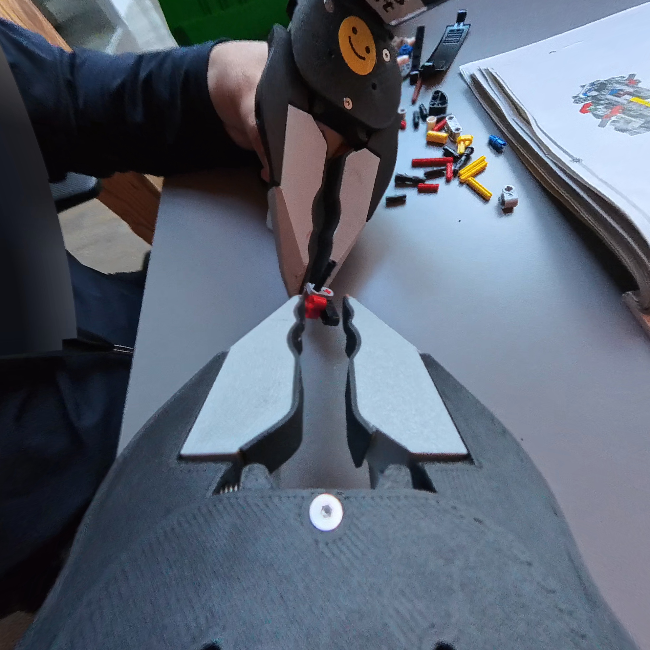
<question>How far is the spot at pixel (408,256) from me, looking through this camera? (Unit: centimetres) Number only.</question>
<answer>19.4</answer>
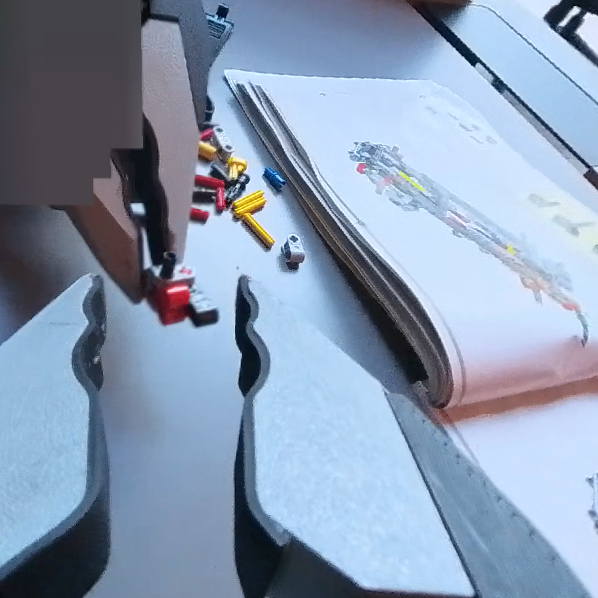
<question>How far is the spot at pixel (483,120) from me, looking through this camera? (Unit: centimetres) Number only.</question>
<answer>46.0</answer>
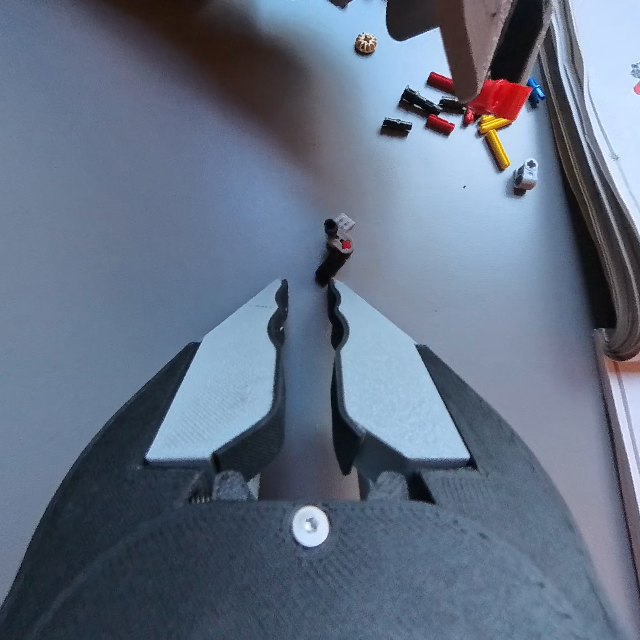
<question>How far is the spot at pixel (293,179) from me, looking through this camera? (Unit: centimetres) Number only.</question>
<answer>16.5</answer>
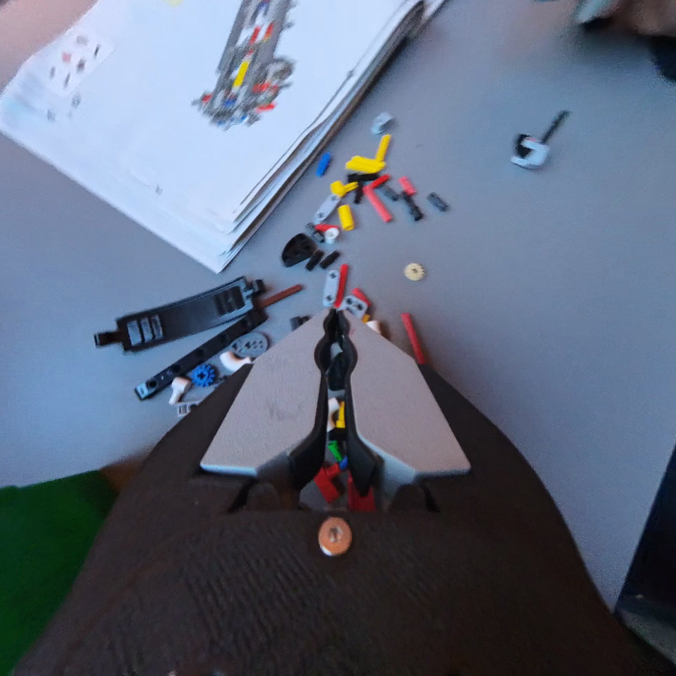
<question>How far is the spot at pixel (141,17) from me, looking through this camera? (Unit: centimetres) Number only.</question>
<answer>20.8</answer>
